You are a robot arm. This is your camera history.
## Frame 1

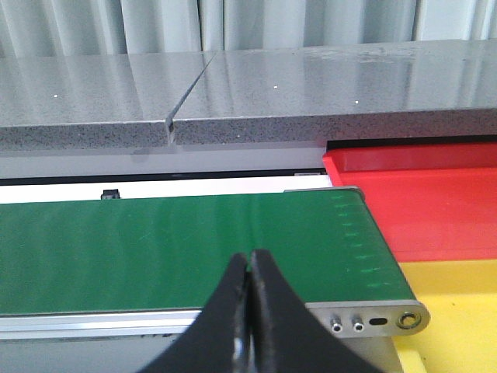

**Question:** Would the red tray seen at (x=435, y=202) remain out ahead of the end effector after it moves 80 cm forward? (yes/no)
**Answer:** no

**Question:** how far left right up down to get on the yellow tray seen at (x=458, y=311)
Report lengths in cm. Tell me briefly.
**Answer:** 17.5 cm right and 14.9 cm down to line up with the yellow tray seen at (x=458, y=311).

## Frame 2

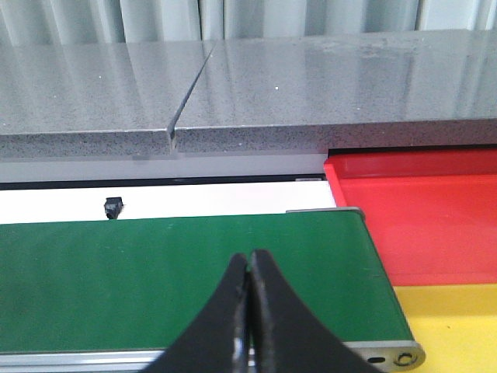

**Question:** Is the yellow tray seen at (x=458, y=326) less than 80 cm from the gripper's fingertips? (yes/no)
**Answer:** yes

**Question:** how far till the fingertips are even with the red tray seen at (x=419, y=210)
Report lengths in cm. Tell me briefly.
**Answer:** 35.4 cm along the approach axis.

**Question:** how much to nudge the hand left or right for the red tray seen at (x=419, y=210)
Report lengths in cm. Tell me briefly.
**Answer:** 21.8 cm right, more or less.

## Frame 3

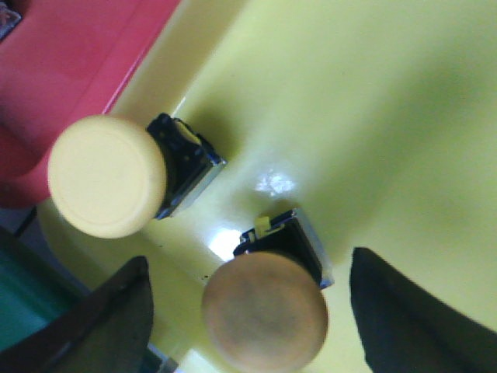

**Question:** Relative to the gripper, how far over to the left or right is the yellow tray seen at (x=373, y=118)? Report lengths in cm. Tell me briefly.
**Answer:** Looks like 5.4 cm right.

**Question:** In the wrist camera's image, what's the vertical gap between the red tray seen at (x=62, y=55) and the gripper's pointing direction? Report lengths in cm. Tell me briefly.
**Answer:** 6.0 cm up in the wrist view.

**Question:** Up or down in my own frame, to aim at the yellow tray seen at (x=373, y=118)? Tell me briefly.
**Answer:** Looks like up.

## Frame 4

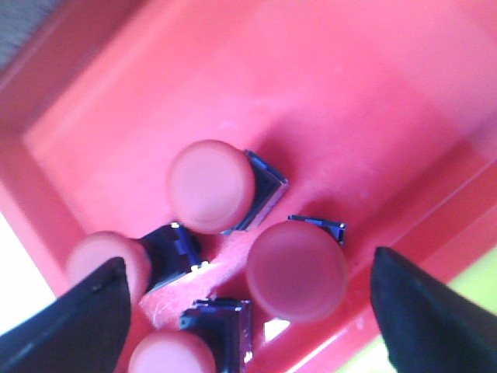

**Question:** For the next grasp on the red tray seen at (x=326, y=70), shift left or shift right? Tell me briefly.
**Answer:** Right, as far as I can tell.

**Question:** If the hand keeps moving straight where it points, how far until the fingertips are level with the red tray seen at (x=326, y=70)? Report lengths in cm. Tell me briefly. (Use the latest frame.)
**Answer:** About 13.6 cm, forward only.

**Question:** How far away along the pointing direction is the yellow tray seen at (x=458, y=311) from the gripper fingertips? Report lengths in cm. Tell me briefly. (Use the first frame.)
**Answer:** Approximately 16.9 cm.

